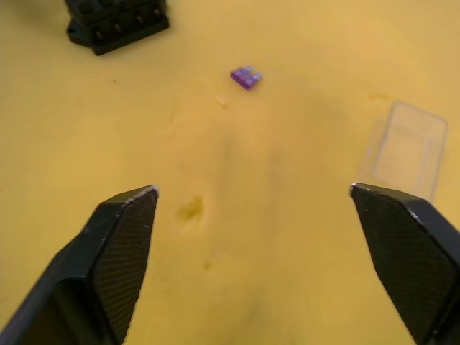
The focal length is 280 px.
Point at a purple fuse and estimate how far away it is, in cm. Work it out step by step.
Location: (245, 77)
Edges: (237, 69), (256, 84)
Size in pixels = sqrt((256 - 237)^2 + (84 - 69)^2) = 24 px
Actual size ≈ 1.9 cm
Depth = focal length * actual size / size in pixels = 280 * 1.9 / 24 = 22.2 cm
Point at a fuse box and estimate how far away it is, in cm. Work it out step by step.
Location: (117, 22)
Edges: (67, 27), (168, 27)
Size in pixels = 168 - 67 = 101 px
Actual size ≈ 7.6 cm
Depth = focal length * actual size / size in pixels = 280 * 7.6 / 101 = 21.1 cm
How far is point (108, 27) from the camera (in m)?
0.206
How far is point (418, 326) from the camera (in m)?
0.068
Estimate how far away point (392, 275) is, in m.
0.078
